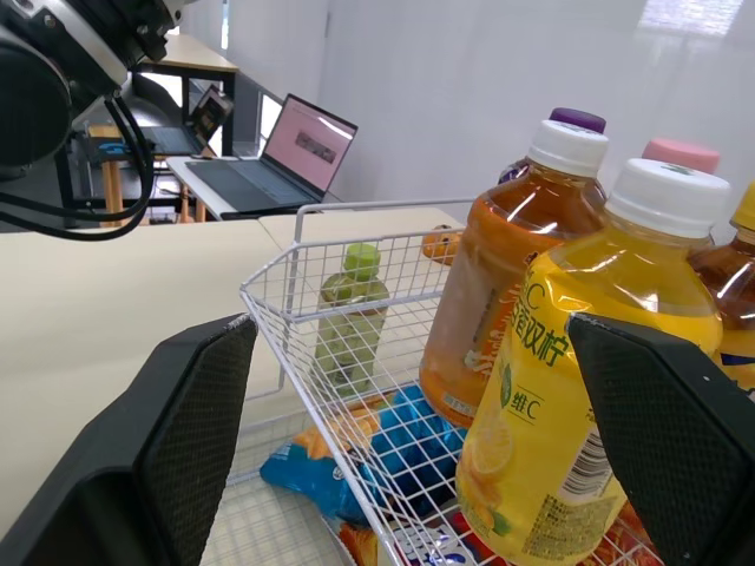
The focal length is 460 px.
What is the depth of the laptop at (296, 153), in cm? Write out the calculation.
Physical size ~ 34.8 cm
Edges: (227, 201), (346, 120)
Size in the image = sqrt((346 - 227)**2 + (201 - 120)**2) = 144 px
Distance from the camera = focal length * physical size / size in the image = 460 * 34.8 / 144 = 111.2 cm
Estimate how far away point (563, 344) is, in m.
0.139
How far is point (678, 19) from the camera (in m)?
0.667
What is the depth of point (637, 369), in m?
0.078
